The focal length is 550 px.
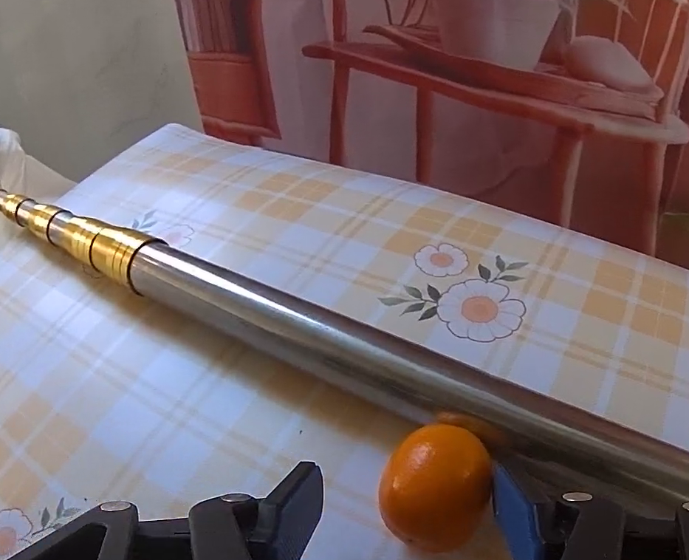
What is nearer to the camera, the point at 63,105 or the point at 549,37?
the point at 549,37

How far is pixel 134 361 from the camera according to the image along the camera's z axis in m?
0.243

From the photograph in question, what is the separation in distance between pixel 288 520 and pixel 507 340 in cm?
15.0

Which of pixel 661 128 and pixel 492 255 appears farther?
pixel 661 128

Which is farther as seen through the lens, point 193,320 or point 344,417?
point 193,320

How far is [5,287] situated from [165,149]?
0.173m

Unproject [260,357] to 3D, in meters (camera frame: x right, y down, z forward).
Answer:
(-0.037, 0.033, 0.235)

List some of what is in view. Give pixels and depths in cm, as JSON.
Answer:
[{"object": "long telescopic fruit-picker pole", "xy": [314, 332], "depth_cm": 20.9}, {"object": "checked tablecloth", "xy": [64, 372], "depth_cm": 24.4}, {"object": "orange", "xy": [436, 486], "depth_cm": 15.0}]

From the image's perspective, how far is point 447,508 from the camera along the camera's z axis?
14.9 centimetres

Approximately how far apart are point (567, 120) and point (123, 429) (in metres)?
0.499

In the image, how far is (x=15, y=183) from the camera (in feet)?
1.494

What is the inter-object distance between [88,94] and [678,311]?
1.140 meters

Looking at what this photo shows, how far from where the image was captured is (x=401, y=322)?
243 millimetres

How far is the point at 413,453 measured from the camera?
0.517ft

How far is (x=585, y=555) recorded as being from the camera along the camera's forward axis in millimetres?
68

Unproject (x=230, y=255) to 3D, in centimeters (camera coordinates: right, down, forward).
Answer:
(-6.1, -1.4, 29.4)

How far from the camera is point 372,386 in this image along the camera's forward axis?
0.197m

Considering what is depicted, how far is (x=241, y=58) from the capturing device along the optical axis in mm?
741
